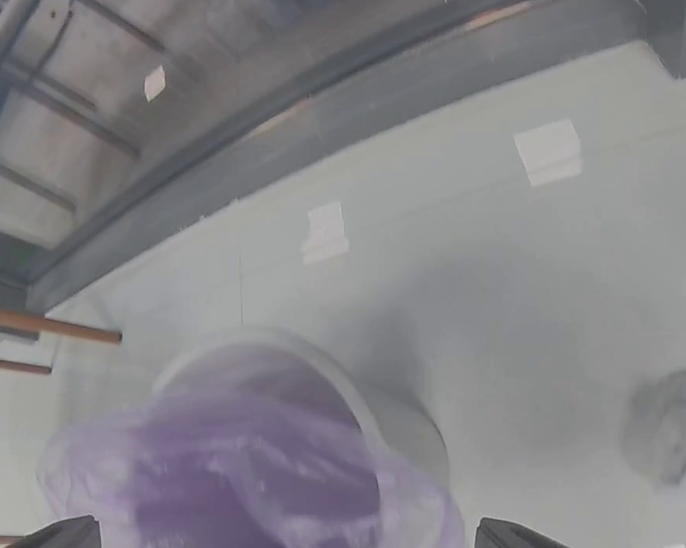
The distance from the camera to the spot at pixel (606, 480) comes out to 31.3 centimetres.
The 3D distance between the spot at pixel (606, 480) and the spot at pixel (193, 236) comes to 69.2 centimetres.
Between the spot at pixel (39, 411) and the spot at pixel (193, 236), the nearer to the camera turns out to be the spot at pixel (193, 236).
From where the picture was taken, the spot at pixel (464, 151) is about 50.3 centimetres away.
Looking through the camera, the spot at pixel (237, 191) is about 65.7 centimetres away.
